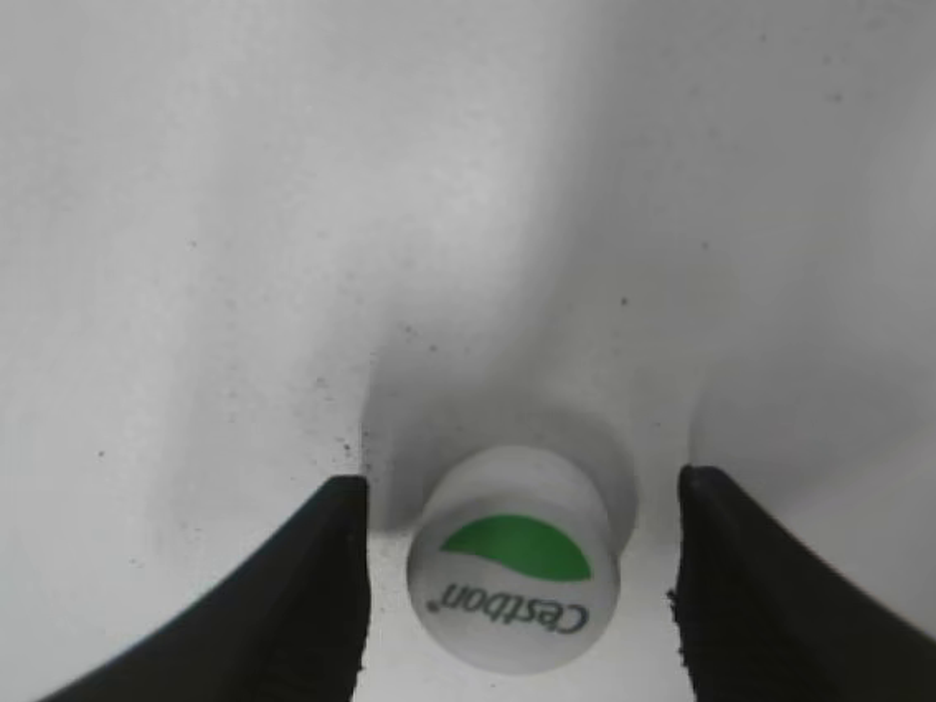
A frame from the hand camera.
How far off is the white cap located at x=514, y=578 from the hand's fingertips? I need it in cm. 0.8 cm
